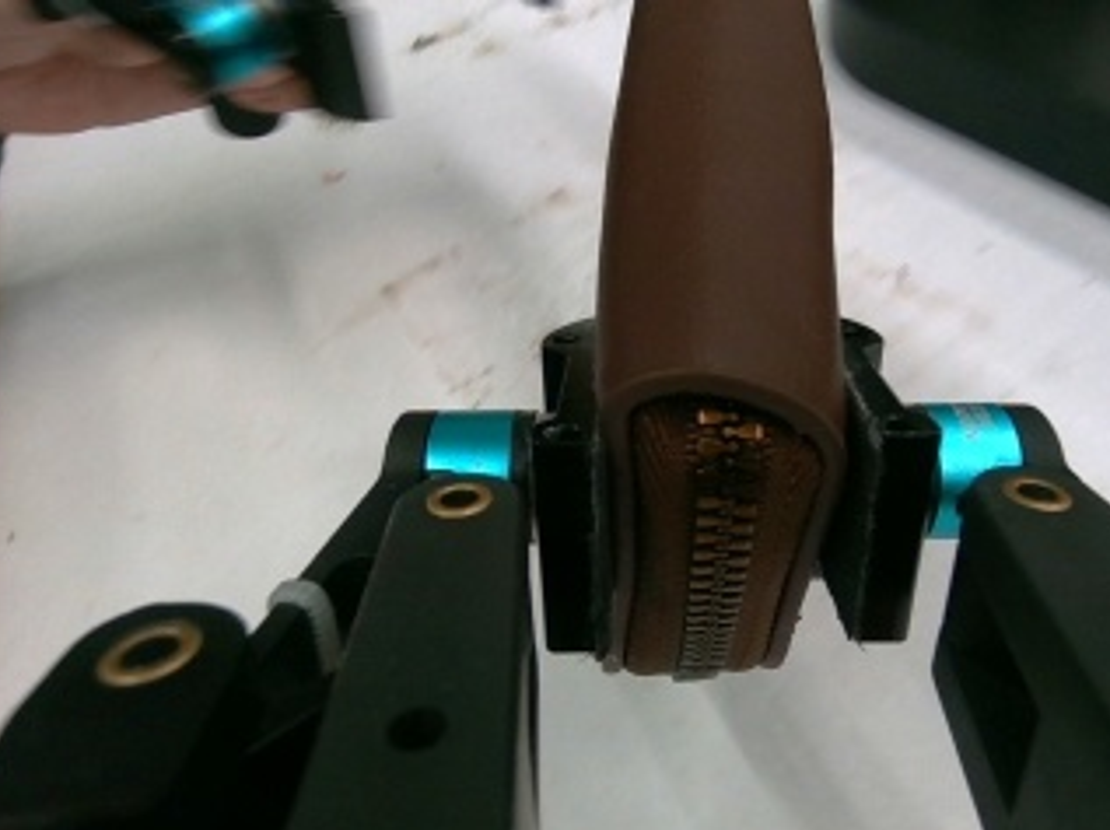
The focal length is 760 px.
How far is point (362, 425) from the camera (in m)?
0.224
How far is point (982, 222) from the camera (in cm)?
22.5
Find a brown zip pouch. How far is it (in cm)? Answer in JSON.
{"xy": [719, 313], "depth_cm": 8.5}
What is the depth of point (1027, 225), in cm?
22.0
